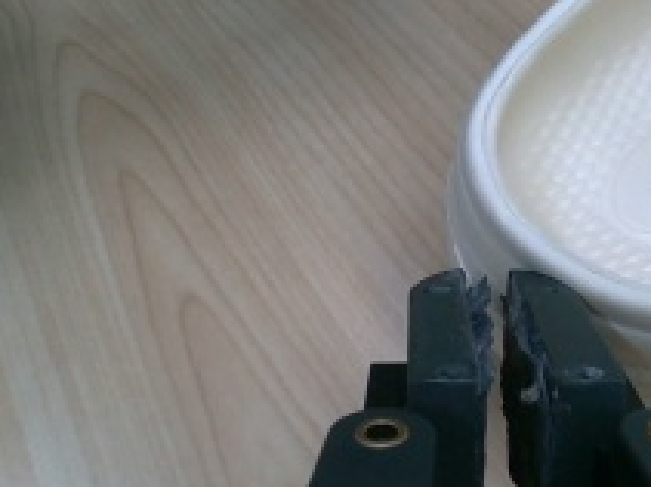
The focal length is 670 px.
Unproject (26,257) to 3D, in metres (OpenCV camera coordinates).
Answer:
(-0.079, 0.004, 0.196)

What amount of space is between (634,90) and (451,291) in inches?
3.84

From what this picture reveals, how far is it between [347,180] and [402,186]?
0.052ft

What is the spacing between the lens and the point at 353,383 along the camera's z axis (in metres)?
0.153

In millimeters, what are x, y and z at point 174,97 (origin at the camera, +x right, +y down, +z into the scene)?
(-45, -45, 220)

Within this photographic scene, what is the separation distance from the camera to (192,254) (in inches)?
7.27

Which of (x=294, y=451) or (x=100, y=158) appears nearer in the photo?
(x=294, y=451)

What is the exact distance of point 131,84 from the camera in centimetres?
22.7

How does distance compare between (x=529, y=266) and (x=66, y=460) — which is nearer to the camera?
(x=529, y=266)

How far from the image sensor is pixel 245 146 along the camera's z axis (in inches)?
7.98

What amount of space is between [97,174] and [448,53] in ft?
0.360

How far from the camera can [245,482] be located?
147mm

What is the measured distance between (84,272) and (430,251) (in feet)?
0.301

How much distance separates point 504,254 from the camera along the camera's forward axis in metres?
0.107

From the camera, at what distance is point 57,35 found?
250 mm

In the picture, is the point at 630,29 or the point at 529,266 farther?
the point at 630,29

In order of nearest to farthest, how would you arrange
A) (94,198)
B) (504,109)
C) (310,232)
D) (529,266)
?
1. (529,266)
2. (504,109)
3. (310,232)
4. (94,198)

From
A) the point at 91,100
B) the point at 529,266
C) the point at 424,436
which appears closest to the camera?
the point at 424,436

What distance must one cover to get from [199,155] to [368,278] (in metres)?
0.068

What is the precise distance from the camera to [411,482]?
0.204 feet

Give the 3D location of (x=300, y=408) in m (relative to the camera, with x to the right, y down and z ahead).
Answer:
(-0.005, 0.038, 0.153)

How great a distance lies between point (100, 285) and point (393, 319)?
0.257 feet

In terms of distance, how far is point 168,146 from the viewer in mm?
209
